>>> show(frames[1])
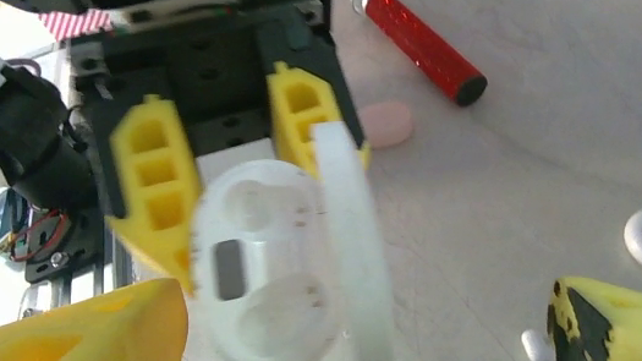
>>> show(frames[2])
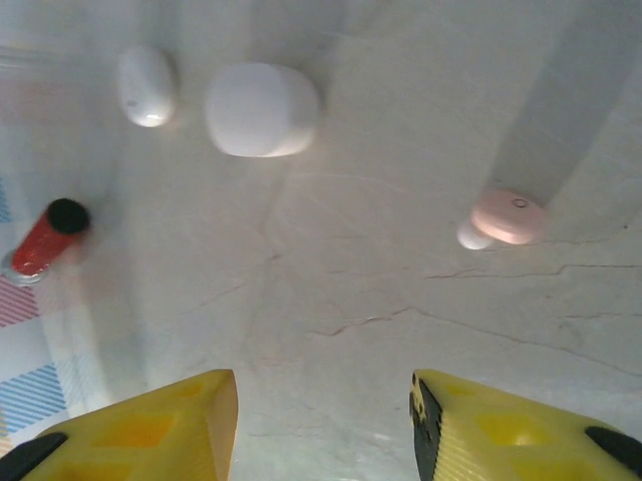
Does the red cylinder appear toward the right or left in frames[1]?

right

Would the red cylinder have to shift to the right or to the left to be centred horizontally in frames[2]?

right

